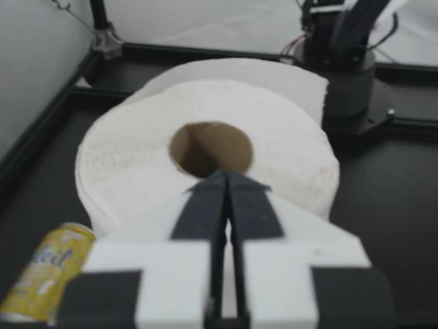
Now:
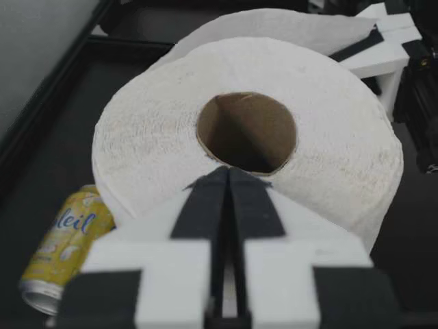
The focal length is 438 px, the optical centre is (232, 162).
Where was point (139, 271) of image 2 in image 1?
on the gripper
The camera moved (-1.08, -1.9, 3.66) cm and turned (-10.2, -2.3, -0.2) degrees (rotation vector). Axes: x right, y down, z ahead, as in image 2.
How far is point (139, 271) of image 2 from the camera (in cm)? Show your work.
Match in image 1: it moves with the camera, so can't triangulate
Depth ~ 6.2 cm
